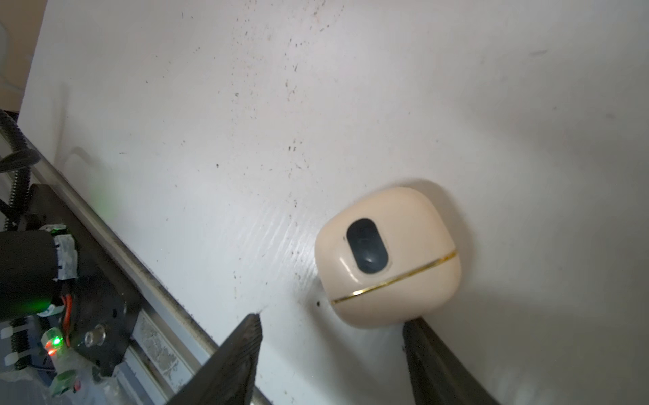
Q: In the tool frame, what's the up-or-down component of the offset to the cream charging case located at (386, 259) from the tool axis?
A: 33 mm up.
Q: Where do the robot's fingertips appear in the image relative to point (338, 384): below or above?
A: Above.
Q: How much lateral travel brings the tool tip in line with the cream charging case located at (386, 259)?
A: 20 mm right.
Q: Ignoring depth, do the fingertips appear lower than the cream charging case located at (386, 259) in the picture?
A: Yes.
